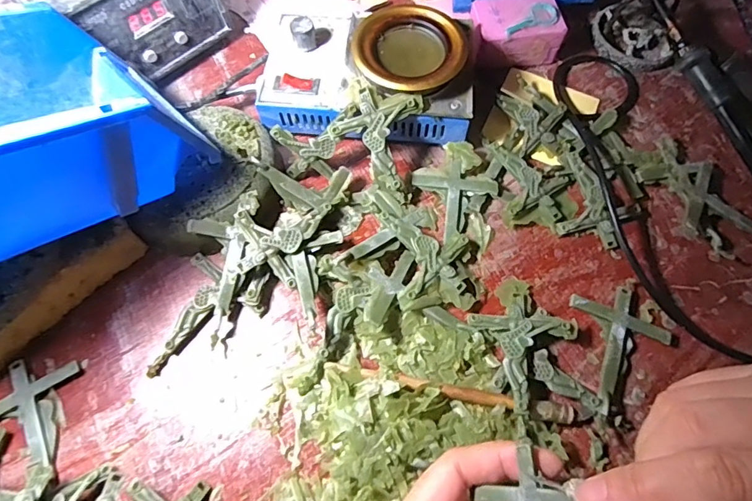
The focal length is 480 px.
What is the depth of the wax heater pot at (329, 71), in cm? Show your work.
Opposite edges: (257, 82), (473, 99)
Actual size ≈ 16.0 cm
Size in the image = √((473 - 257)² + (99 - 82)²) = 217 px
Distance = focal length × actual size / size in the image = 480 × 16.0 / 217 = 35.4 cm
